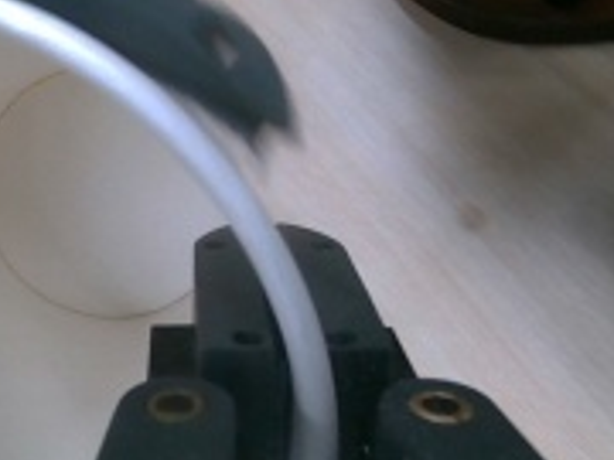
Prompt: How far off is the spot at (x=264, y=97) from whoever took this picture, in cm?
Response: 6.6 cm.

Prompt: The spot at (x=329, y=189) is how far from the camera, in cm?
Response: 18.8 cm.

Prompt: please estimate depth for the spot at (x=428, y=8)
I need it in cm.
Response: 19.6 cm.

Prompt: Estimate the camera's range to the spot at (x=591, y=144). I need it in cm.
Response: 17.9 cm.

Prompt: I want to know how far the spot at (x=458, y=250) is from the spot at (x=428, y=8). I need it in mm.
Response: 64 mm.

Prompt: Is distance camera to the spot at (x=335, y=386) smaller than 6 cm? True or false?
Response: False.

